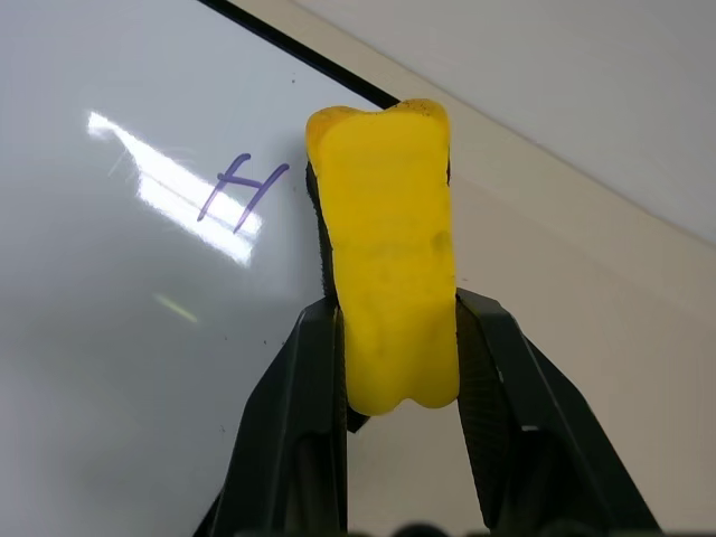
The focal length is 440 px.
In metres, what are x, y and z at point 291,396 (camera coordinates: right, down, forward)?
(-0.009, 0.019, 0.066)

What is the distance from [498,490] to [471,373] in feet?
0.065

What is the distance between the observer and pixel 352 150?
0.305 ft

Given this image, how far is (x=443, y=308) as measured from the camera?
0.298 feet

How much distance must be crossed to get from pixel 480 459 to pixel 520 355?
0.022 m

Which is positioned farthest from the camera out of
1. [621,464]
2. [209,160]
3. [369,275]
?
[209,160]

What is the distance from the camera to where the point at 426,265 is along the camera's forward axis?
0.091 meters

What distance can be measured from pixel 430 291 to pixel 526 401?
0.031 m

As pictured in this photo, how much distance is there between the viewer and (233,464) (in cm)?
6.1

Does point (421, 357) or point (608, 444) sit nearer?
point (608, 444)

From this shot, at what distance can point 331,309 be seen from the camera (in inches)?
3.57

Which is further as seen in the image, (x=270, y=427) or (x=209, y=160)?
(x=209, y=160)

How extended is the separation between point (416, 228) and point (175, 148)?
75mm

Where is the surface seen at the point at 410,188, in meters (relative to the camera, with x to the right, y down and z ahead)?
(0.012, -0.017, 0.092)

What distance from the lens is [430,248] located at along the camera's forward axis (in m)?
0.092

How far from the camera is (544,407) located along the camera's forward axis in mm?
65

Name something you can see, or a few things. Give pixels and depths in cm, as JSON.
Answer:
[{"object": "yellow eraser", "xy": [385, 281], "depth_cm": 8.8}]

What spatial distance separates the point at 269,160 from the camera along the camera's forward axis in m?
0.127
